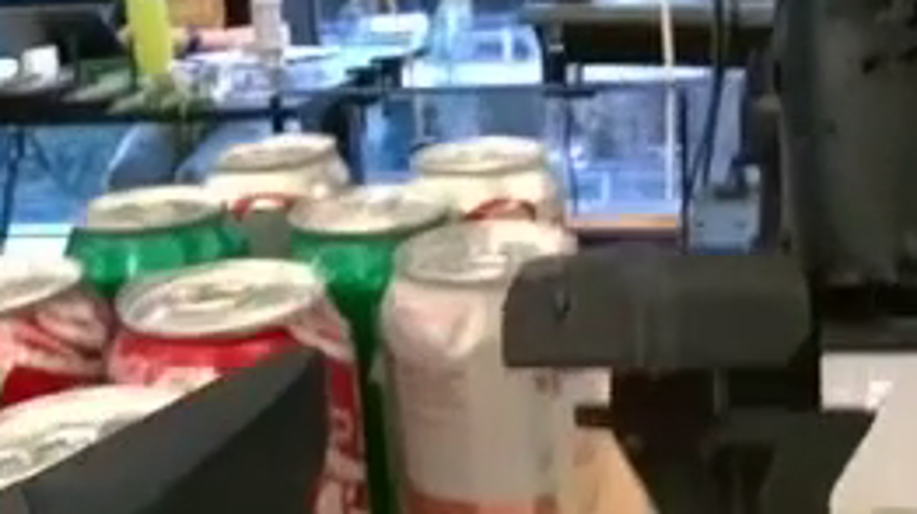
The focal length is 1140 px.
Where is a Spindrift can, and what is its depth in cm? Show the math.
Position in the image: (488, 173)
Edges: (418, 180), (554, 180)
Apparent size = 554 - 418 = 136 px
True size ≈ 5.3 cm
Distance = focal length · true size / apparent size = 1140 · 5.3 / 136 = 44.4 cm
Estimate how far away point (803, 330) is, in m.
0.193
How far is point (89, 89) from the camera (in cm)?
233.4
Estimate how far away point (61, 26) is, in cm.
265.0
